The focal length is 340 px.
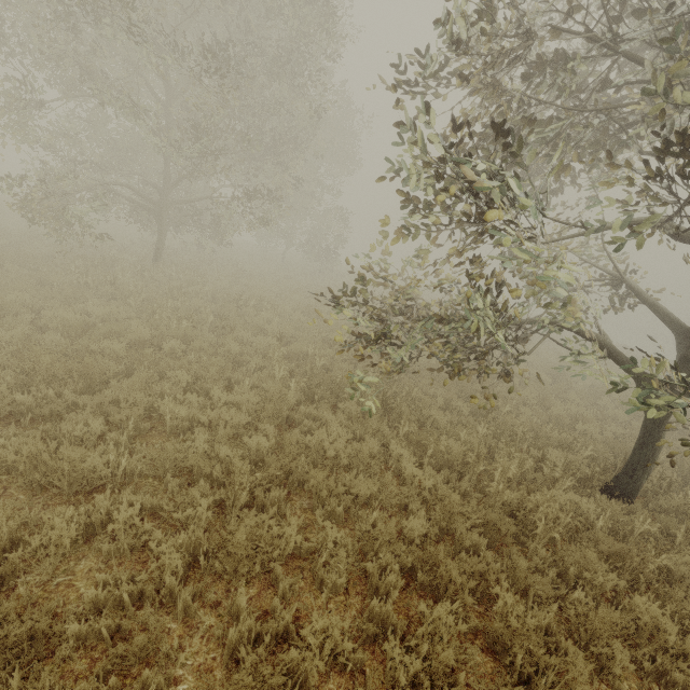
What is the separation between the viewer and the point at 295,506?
16.4ft

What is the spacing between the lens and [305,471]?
18.0 feet

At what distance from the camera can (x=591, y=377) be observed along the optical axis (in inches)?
616

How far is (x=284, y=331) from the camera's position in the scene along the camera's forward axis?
10891mm

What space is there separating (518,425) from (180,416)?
24.6 ft

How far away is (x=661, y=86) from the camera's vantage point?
331 cm

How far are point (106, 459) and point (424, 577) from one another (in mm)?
4329

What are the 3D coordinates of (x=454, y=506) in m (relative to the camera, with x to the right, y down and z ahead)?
(1.60, 2.36, 5.05)

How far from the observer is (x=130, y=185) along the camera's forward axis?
13.4 meters

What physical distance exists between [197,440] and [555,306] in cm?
565

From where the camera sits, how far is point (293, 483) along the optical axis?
5262 mm

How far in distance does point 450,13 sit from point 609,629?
6.95 m

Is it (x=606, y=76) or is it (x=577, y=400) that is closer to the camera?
(x=606, y=76)

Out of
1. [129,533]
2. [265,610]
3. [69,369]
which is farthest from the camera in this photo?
[69,369]

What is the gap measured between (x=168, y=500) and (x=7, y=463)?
179cm

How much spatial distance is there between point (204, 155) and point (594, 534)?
14526 mm

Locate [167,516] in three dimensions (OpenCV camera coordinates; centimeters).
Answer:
(-222, 215, 432)

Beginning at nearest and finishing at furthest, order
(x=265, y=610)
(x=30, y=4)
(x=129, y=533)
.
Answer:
(x=265, y=610), (x=129, y=533), (x=30, y=4)

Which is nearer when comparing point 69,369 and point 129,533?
point 129,533

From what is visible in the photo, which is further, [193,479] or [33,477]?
[193,479]

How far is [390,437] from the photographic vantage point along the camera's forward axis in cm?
682

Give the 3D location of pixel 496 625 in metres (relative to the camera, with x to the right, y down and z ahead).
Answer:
(1.67, 3.09, 3.79)

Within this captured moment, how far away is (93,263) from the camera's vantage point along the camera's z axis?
12.4m
